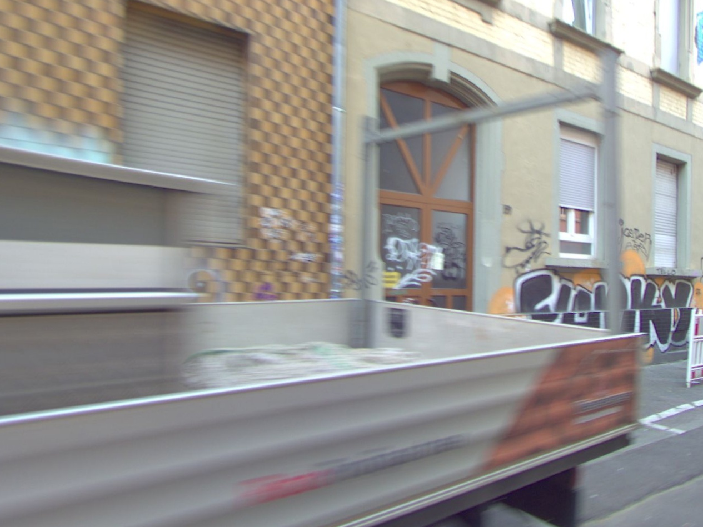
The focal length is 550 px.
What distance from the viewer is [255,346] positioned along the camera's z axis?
352 centimetres

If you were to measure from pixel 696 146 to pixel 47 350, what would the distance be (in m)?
11.7

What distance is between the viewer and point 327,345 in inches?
151

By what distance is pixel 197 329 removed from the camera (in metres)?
3.31

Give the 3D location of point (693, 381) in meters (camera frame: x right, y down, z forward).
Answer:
(4.80, 1.60, 7.43)

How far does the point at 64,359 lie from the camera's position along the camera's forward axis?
294cm

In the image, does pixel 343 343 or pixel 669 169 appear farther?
pixel 669 169

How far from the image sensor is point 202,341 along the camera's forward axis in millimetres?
3362

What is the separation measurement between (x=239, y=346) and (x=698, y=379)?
731 centimetres

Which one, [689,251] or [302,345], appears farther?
[689,251]

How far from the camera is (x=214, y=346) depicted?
3.36 m

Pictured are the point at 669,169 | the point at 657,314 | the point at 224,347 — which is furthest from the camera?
the point at 669,169

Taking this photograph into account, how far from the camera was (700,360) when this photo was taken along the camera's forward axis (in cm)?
753

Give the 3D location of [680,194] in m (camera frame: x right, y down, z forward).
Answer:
(6.53, -1.32, 10.60)

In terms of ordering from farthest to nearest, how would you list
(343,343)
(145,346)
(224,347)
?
(343,343) > (224,347) > (145,346)

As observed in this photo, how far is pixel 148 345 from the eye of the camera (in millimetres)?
3177

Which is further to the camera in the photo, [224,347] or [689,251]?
[689,251]

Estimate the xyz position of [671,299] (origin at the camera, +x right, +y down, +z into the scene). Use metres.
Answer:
(6.02, 0.65, 10.02)

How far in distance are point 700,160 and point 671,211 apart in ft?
4.25

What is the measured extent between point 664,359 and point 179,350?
30.1ft

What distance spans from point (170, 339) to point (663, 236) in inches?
391

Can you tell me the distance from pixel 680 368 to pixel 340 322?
311 inches

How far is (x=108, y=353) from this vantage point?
306cm
